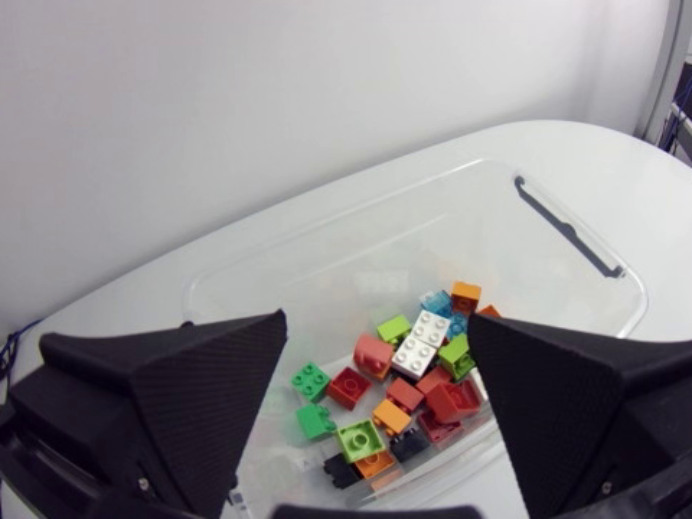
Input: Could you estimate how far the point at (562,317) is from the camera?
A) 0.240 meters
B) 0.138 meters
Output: A) 0.240 meters
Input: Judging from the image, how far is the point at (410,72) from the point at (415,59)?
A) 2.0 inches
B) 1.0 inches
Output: B) 1.0 inches
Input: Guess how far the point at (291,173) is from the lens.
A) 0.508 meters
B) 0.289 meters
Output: A) 0.508 meters
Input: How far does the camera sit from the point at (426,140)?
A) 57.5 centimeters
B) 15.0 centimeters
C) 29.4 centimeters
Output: A) 57.5 centimeters
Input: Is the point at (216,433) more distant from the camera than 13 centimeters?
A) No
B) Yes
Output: A) No
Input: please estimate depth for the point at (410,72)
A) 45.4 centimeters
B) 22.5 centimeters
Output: A) 45.4 centimeters
